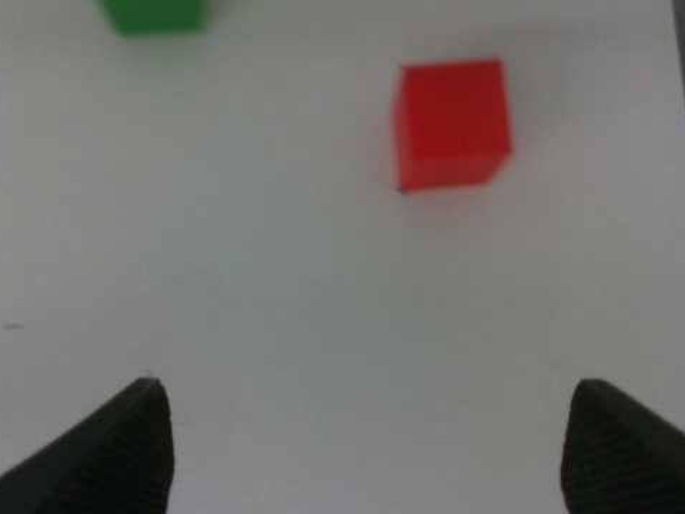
- What depth does the camera see the surface at (169,116) at (m)?
- 0.358 metres
- What is the true 3D distance from the surface at (314,149) to the red cube at (450,124) (m)?
- 0.084 metres
- depth of the surface at (253,279)
Measure in m.
- 0.344 metres
- Where along the depth axis is the red cube at (450,124), counting from the camera (m)?
- 0.307 metres
- How far from the camera would you say the surface at (368,36) is (m)?
- 0.371 metres
- Tell me the distance between the camera and the surface at (387,233). Measure in m.
- 0.351 metres
- Estimate the distance between the camera and the surface at (314,149). Measure in m.
- 0.357 metres
- Need depth of the surface at (447,351) from the camera. Measure in m.
- 0.343 metres
